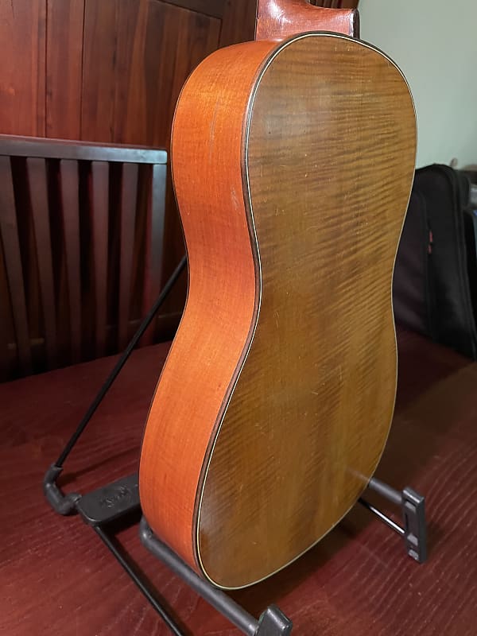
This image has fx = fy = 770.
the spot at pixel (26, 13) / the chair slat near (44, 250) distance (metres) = 0.35
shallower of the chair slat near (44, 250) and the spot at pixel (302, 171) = spot at pixel (302, 171)
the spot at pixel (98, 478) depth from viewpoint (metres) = 0.98
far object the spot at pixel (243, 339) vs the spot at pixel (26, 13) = spot at pixel (26, 13)
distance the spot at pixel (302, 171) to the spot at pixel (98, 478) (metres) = 0.48
